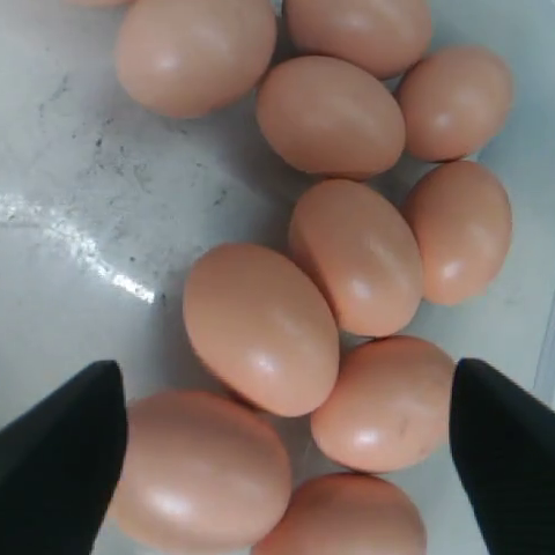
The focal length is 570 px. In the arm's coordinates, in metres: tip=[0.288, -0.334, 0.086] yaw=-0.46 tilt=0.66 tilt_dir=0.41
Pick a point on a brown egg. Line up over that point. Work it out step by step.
Brown egg: pixel (331, 120)
Going straight down, the gripper lands at: (204, 380)
Offset right in the image ≈ 0.041 m
Offset up in the image ≈ 0.085 m
Image right, in the arm's axes = (cos(yaw), sin(yaw)) = (cos(-0.46), sin(-0.46)) = (0.896, -0.444)
Image up, in the arm's axes = (-sin(yaw), cos(yaw)) = (0.444, 0.896)
Move = offset right · image right + offset up · image up = 0.041 · (0.896, -0.444) + 0.085 · (0.444, 0.896) = (0.074, 0.058) m
Goal = tip + move = (0.288, -0.334) + (0.074, 0.058) = (0.362, -0.276) m
Distance to move = √(0.074² + 0.058²) = 0.094 m
Lined up already (within 0.02 m)? 0.094 ≥ 0.02, so no
